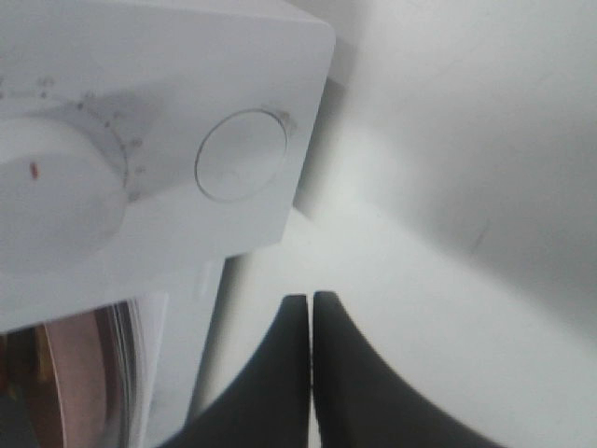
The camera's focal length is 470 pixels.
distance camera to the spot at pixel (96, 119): 117 millimeters
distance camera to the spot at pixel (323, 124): 190 millimeters
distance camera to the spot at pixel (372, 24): 162 millimeters
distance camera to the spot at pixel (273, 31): 136 millimeters
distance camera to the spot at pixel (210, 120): 138 millimeters
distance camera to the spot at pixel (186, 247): 163 millimeters
